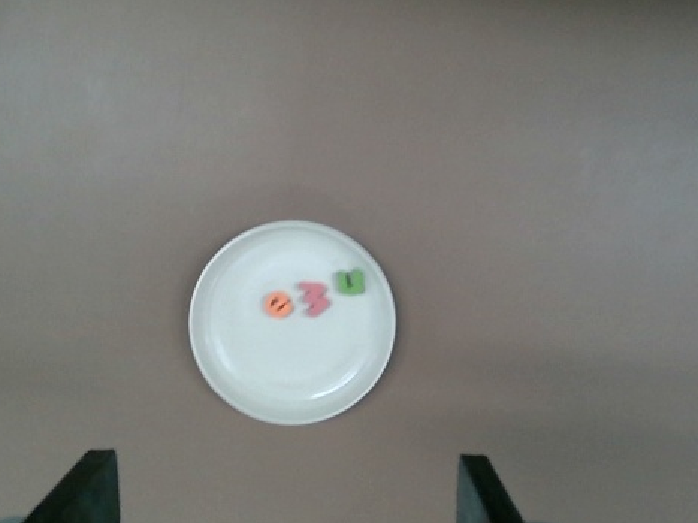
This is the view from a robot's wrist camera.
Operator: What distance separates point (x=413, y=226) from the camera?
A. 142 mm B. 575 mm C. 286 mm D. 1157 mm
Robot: B
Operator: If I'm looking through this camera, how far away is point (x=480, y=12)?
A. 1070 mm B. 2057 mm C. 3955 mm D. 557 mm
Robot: D
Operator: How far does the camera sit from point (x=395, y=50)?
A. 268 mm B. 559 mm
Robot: B
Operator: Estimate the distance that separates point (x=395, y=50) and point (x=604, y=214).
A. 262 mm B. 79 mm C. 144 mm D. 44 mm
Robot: A
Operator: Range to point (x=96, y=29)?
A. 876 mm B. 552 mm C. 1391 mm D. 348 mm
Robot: B
